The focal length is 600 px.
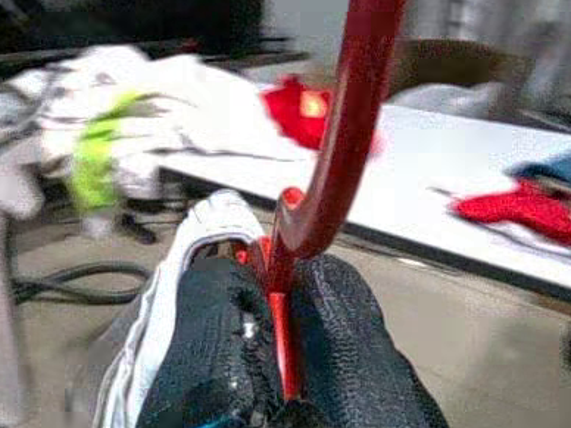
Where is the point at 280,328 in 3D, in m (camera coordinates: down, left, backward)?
(0.015, 0.001, -0.075)

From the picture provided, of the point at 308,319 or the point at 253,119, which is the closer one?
the point at 308,319

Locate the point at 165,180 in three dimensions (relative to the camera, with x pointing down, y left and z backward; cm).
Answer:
(-5.0, 18.1, -87.2)

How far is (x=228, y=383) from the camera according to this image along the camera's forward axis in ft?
0.20

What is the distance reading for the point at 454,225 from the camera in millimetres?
685

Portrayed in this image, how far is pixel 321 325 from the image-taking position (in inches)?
2.74

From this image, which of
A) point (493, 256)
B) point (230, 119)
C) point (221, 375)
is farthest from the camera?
point (230, 119)

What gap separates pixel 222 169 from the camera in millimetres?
838

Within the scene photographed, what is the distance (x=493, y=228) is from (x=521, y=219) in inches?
1.17

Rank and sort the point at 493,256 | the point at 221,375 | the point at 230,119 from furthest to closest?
the point at 230,119, the point at 493,256, the point at 221,375

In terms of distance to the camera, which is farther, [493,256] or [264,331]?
[493,256]

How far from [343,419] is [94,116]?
0.93m

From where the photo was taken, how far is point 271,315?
73 mm

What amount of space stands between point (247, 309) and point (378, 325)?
16mm

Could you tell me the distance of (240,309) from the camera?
0.243 ft

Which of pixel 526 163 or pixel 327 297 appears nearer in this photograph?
pixel 327 297

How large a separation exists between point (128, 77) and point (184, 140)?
172 mm

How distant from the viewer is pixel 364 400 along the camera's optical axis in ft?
0.20

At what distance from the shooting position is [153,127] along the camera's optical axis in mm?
896

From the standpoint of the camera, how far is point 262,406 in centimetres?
6.0

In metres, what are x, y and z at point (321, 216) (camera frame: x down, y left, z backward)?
(0.000, -0.004, -0.068)

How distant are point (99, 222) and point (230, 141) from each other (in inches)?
9.51
